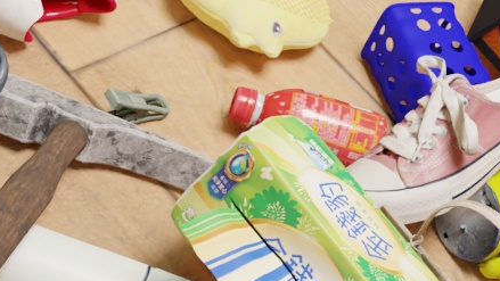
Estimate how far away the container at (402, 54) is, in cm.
101.9
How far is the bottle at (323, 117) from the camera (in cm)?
93.7
